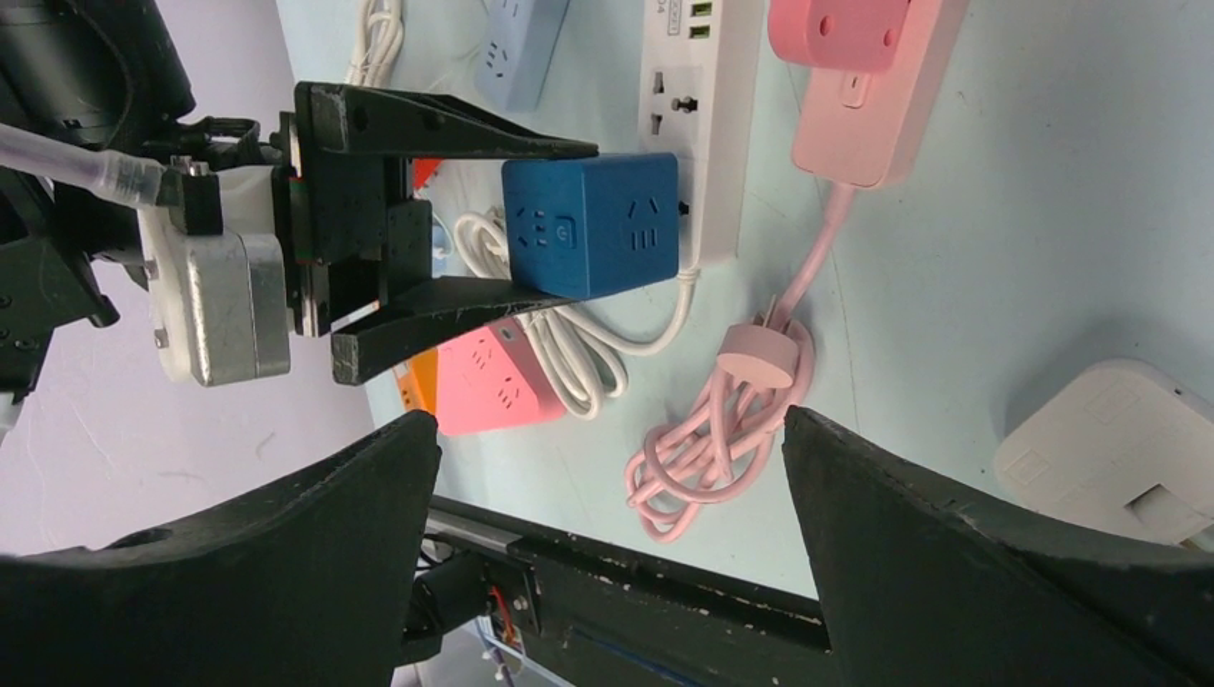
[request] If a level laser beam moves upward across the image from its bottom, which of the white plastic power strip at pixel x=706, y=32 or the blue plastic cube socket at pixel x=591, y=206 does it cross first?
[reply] the blue plastic cube socket
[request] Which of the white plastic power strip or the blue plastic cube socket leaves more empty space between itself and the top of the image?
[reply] the blue plastic cube socket
